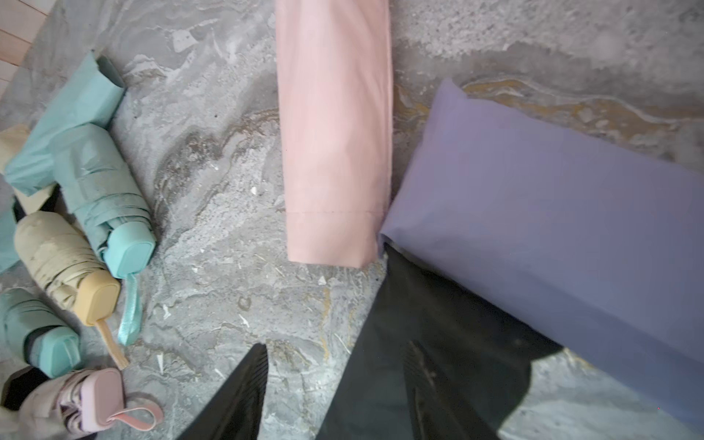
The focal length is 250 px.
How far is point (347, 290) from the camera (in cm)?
16.5
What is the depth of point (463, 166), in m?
0.11
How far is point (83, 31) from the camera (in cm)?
32.1
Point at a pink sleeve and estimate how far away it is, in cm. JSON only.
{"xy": [333, 35], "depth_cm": 12.4}
